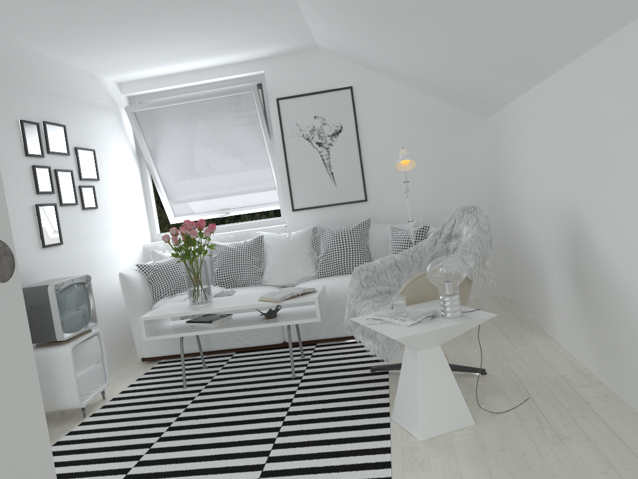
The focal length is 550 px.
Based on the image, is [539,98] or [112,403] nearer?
[539,98]

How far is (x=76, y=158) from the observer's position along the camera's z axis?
4.41m

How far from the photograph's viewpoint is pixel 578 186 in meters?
2.83

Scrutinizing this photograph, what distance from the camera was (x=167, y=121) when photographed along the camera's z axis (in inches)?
210

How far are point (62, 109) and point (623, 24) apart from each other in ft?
12.7

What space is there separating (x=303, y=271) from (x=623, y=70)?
301 centimetres

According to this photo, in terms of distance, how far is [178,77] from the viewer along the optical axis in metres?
5.30

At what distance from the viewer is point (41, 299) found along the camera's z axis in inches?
129

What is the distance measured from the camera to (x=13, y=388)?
0.54 m

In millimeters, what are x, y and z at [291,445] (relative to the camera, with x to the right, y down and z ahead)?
(-128, 972, 2609)

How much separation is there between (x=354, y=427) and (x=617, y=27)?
208 cm

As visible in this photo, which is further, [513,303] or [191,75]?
[191,75]

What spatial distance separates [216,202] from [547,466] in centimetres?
440

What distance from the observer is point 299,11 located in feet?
13.1

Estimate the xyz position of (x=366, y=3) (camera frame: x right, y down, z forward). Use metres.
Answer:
(0.27, -1.36, 3.18)

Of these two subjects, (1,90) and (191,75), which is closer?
(1,90)

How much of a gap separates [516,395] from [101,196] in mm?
3643

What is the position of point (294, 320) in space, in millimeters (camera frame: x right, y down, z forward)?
(-159, 522, 3576)

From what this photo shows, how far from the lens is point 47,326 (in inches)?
130

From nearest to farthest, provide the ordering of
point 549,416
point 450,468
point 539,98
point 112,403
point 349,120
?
point 450,468 < point 549,416 < point 539,98 < point 112,403 < point 349,120

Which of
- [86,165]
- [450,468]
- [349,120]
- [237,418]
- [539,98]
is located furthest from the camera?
[349,120]

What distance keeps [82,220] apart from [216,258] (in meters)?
1.16

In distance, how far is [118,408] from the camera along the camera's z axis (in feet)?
11.4
